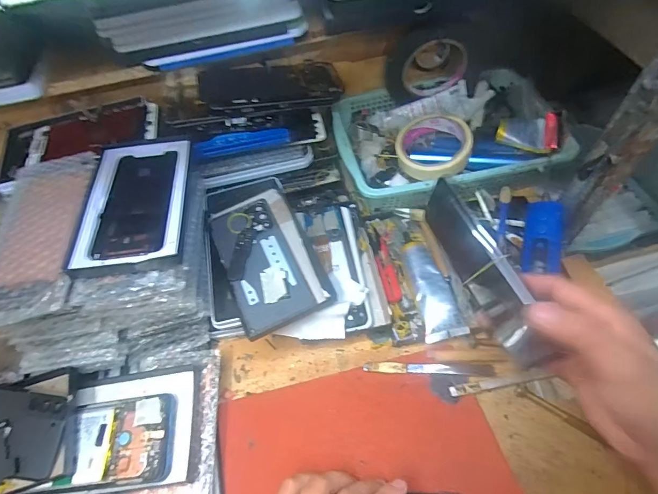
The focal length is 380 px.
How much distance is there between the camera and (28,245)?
13.11 inches

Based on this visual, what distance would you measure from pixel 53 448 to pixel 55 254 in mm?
177

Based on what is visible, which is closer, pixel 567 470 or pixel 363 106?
pixel 567 470

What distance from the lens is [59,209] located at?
35.6 cm

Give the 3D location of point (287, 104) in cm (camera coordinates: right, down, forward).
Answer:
(-5.1, -16.9, 44.8)

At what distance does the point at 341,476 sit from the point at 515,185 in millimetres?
413

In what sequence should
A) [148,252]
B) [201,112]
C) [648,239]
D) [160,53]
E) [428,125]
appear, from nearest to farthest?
[148,252], [160,53], [201,112], [428,125], [648,239]

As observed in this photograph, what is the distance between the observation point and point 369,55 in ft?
1.607

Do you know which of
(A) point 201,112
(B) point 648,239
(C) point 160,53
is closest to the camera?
(C) point 160,53

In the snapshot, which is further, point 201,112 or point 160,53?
point 201,112

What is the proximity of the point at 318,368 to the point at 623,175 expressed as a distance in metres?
0.576

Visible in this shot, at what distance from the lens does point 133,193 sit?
36.7 cm

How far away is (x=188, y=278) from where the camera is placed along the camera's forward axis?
1.228ft

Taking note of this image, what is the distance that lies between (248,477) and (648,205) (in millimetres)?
697

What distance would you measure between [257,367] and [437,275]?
0.739 ft

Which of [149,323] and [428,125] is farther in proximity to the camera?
[428,125]

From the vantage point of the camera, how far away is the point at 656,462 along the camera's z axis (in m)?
0.263

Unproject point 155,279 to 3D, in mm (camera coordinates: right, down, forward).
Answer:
(-152, 28, 321)

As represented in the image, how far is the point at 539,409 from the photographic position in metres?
0.378

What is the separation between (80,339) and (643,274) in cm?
71.9

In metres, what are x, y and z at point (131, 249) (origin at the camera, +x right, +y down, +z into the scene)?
(-0.175, 0.002, 0.325)

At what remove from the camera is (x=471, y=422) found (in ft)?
1.215

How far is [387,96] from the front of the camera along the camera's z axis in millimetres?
548
